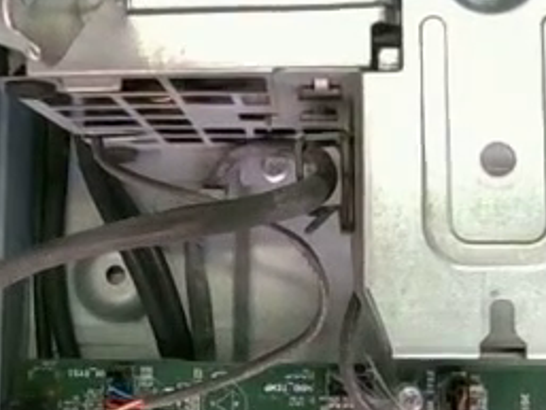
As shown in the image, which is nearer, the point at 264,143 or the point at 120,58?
the point at 120,58

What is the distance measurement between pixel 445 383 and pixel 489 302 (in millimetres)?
86

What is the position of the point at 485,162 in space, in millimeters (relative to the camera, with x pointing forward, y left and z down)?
(149, -37, -7)

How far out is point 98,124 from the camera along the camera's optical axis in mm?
206

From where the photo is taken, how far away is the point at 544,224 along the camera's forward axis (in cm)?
14.8

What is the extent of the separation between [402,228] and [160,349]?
112mm

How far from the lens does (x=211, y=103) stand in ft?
0.606

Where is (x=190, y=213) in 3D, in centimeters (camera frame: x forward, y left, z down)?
(15.2, 1.5, 0.2)

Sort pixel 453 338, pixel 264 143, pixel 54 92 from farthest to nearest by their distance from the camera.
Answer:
1. pixel 264 143
2. pixel 54 92
3. pixel 453 338

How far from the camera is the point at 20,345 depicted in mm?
233

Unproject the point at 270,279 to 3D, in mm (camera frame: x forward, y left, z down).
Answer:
(243, 1, 21)

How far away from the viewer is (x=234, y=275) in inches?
9.60

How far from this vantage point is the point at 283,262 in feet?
0.797

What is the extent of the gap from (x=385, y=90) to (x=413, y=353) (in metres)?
0.047

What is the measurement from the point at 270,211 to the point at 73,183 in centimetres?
11.0

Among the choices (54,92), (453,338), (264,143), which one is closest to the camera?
(453,338)

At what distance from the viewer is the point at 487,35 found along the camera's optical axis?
6.02 inches

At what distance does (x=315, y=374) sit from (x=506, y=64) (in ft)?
0.356

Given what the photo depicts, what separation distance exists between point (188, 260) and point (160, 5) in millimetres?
103

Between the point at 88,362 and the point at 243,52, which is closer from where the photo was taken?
the point at 243,52

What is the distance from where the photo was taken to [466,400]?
22.5 centimetres

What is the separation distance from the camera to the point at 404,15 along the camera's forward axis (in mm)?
155
